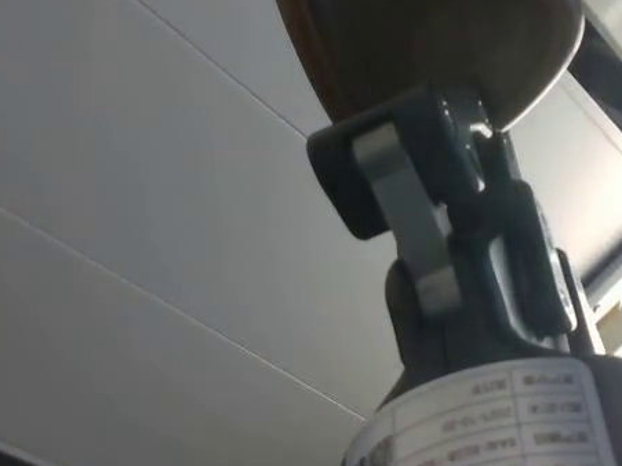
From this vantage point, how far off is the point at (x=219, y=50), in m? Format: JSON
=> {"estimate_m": 1.445}
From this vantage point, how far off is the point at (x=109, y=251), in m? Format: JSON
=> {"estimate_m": 1.572}
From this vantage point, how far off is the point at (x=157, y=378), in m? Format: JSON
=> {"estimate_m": 1.741}
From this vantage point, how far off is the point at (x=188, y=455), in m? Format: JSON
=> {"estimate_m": 1.866}
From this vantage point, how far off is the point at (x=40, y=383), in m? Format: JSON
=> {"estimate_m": 1.669}
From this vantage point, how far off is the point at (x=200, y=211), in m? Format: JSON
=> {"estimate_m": 1.585}
